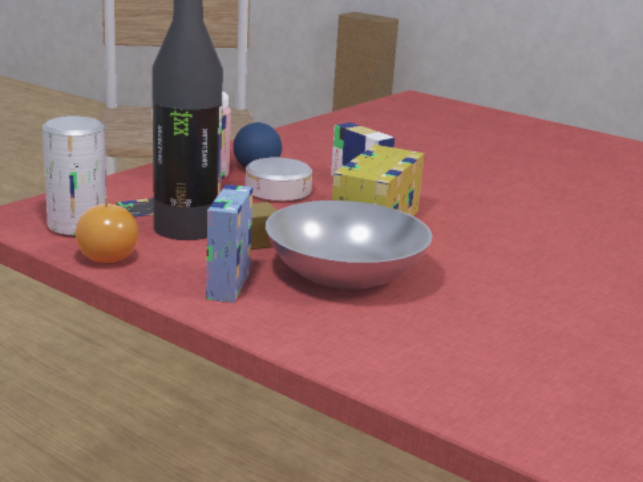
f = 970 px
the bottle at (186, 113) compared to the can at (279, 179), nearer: bottle
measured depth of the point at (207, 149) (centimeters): 104.9
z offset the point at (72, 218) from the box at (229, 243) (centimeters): 13.9
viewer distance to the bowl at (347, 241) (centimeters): 107.0
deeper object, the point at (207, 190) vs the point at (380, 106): point at (380, 106)
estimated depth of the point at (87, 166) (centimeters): 103.9
